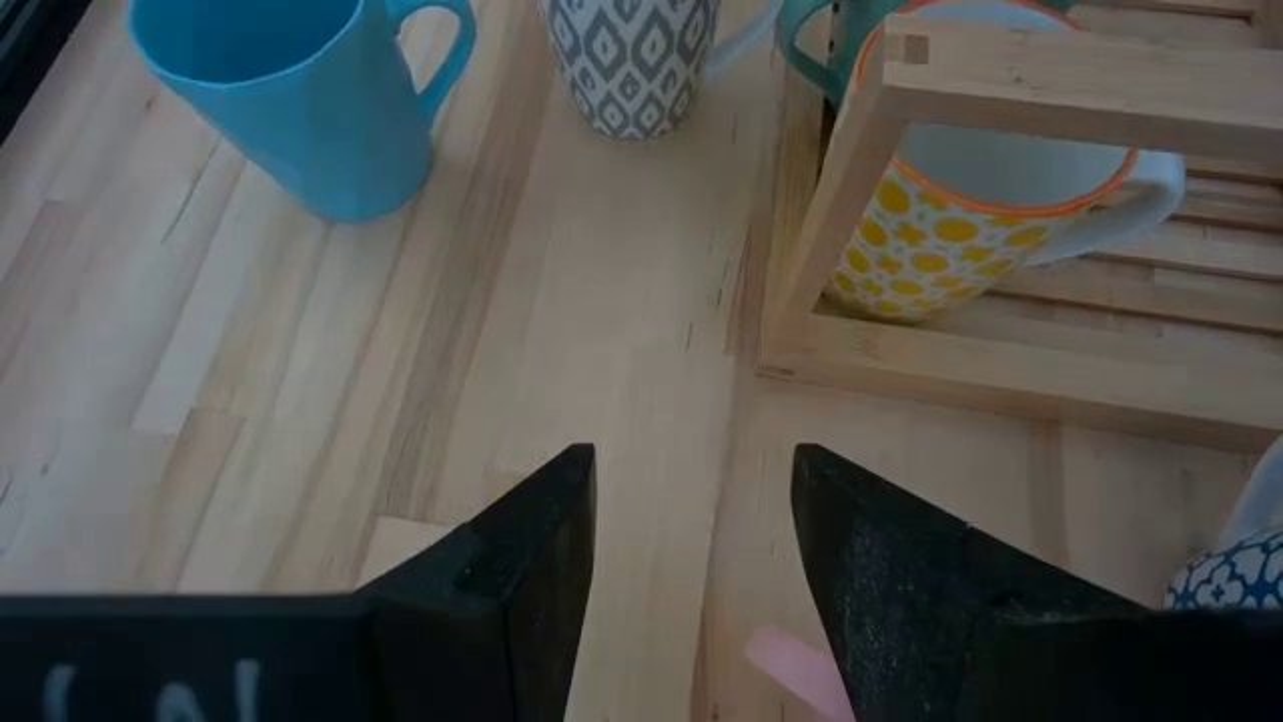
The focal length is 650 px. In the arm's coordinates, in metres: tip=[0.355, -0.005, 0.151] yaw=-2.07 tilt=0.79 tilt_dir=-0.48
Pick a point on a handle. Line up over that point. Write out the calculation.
Handle: pixel (1107, 227)
Where the gripper would land: (683, 590)
Offset right in the image ≈ 0.147 m
Offset up in the image ≈ 0.107 m
Image right, in the arm's axes = (cos(yaw), sin(yaw)) = (cos(-2.07), sin(-2.07)) = (-0.479, -0.878)
Image up, in the arm's axes = (-sin(yaw), cos(yaw)) = (0.878, -0.479)
Move = offset right * image right + offset up * image up = 0.147 * (-0.479, -0.878) + 0.107 * (0.878, -0.479) = (0.024, -0.180) m
Target = tip + move = (0.355, -0.005) + (0.024, -0.180) = (0.379, -0.185) m
Length of the move = sqrt(0.024^2 + (-0.180)^2) = 0.182 m
Lined up before moving (within 0.02 m)? 0.182 >= 0.02, so no
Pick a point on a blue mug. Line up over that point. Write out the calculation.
Blue mug: pixel (341, 119)
Where the gripper would land: (683, 590)
Offset right in the image ≈ -0.131 m
Offset up in the image ≈ 0.167 m
Image right, in the arm's axes = (cos(yaw), sin(yaw)) = (cos(-2.07), sin(-2.07)) = (-0.479, -0.878)
Image up, in the arm's axes = (-sin(yaw), cos(yaw)) = (0.878, -0.479)
Move = offset right * image right + offset up * image up = -0.131 * (-0.479, -0.878) + 0.167 * (0.878, -0.479) = (0.209, 0.035) m
Target = tip + move = (0.355, -0.005) + (0.209, 0.035) = (0.564, 0.030) m
Length of the move = sqrt(0.209^2 + 0.035^2) = 0.212 m
Lined up before moving (within 0.02 m)? 0.212 >= 0.02, so no
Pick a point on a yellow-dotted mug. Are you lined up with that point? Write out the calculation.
Yellow-dotted mug: pixel (987, 193)
Where the gripper would land: (683, 590)
Offset right in the image ≈ 0.093 m
Offset up in the image ≈ 0.102 m
Image right, in the arm's axes = (cos(yaw), sin(yaw)) = (cos(-2.07), sin(-2.07)) = (-0.479, -0.878)
Image up, in the arm's axes = (-sin(yaw), cos(yaw)) = (0.878, -0.479)
Move = offset right * image right + offset up * image up = 0.093 * (-0.479, -0.878) + 0.102 * (0.878, -0.479) = (0.045, -0.131) m
Target = tip + move = (0.355, -0.005) + (0.045, -0.131) = (0.400, -0.136) m
Length of the move = sqrt(0.045^2 + (-0.131)^2) = 0.139 m
Lined up (within 0.02 m)? 0.139 >= 0.02, so no
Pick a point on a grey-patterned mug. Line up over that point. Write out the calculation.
Grey-patterned mug: pixel (638, 53)
Where the gripper would land: (683, 590)
Offset right in the image ≈ -0.015 m
Offset up in the image ≈ 0.206 m
Image right, in the arm's axes = (cos(yaw), sin(yaw)) = (cos(-2.07), sin(-2.07)) = (-0.479, -0.878)
Image up, in the arm's axes = (-sin(yaw), cos(yaw)) = (0.878, -0.479)
Move = offset right * image right + offset up * image up = -0.015 * (-0.479, -0.878) + 0.206 * (0.878, -0.479) = (0.188, -0.086) m
Target = tip + move = (0.355, -0.005) + (0.188, -0.086) = (0.543, -0.091) m
Length of the move = sqrt(0.188^2 + (-0.086)^2) = 0.207 m
Lined up before moving (within 0.02 m)? 0.207 >= 0.02, so no
